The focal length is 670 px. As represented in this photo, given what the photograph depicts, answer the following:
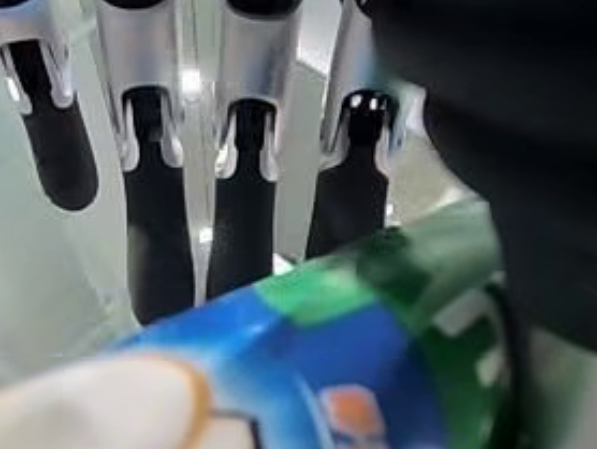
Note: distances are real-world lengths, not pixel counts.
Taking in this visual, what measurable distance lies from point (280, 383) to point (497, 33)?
3.8 cm

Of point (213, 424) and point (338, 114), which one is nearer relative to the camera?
point (213, 424)

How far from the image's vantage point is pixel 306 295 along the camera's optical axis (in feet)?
0.26

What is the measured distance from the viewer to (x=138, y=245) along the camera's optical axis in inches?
6.36

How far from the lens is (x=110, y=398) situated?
0.06 m

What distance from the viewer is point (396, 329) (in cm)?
7.7

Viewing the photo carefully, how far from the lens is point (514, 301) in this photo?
0.08 metres

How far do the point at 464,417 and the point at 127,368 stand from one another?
0.04m

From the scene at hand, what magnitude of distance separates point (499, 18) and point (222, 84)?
0.354ft

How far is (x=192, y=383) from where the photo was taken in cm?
6.6

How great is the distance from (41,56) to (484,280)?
0.325 ft

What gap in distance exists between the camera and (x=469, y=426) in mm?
77

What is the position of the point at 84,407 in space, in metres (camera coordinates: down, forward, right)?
(0.017, 0.062, -0.020)

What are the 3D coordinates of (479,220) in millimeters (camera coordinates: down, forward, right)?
(-1, 93, 24)

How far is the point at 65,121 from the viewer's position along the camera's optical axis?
0.486 feet

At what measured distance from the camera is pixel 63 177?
0.524 feet

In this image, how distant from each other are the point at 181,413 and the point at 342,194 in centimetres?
9.8

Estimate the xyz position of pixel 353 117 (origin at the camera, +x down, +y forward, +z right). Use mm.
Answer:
(-24, 152, 12)
